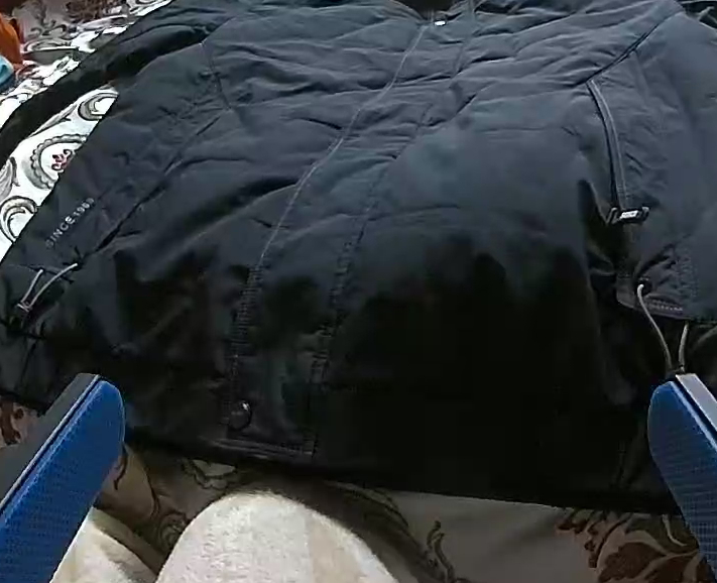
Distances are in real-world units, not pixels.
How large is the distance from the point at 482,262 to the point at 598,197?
2.59 inches

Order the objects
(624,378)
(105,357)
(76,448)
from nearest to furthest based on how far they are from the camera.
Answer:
(76,448) → (624,378) → (105,357)

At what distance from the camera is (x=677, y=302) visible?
0.240 meters

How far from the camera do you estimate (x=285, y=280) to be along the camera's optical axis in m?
0.318

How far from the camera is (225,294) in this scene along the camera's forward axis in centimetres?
32.5

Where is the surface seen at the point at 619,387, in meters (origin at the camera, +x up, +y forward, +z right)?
(-0.043, 0.244, 0.108)

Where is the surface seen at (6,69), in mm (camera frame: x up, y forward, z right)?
(411, 1031, -700)

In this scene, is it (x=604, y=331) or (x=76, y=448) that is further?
(x=604, y=331)

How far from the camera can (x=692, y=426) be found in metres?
0.096

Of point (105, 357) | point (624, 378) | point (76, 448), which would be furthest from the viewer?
point (105, 357)

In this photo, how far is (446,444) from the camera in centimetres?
26.3

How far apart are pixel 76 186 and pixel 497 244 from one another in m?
0.336

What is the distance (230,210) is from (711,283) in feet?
0.889

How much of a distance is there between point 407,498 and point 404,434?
37mm

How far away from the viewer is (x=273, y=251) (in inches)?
13.20

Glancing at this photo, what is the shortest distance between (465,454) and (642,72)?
275 mm

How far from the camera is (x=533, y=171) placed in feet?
0.983

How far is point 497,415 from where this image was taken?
260 mm

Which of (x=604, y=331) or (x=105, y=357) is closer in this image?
(x=604, y=331)

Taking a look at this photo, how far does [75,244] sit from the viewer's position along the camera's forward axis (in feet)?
1.313

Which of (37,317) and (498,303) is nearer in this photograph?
(498,303)

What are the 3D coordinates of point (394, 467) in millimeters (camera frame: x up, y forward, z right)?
(-77, 267, 15)

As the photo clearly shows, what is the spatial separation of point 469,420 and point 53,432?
0.197 meters
